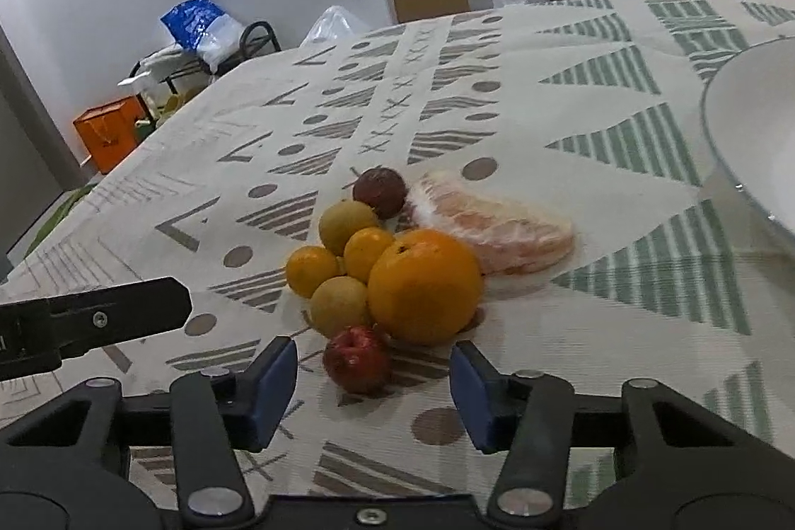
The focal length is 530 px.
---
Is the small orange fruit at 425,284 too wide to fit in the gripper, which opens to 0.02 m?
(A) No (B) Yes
B

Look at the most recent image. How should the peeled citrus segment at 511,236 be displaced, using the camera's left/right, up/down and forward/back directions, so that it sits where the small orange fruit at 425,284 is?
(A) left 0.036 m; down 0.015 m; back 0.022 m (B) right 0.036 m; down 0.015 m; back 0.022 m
A

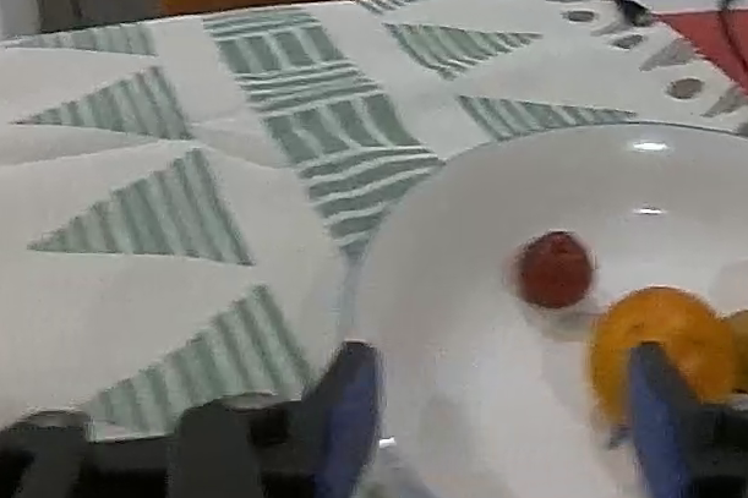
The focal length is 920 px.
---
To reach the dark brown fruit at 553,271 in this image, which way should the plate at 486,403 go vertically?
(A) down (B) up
B

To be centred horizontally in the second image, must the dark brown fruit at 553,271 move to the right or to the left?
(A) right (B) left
B

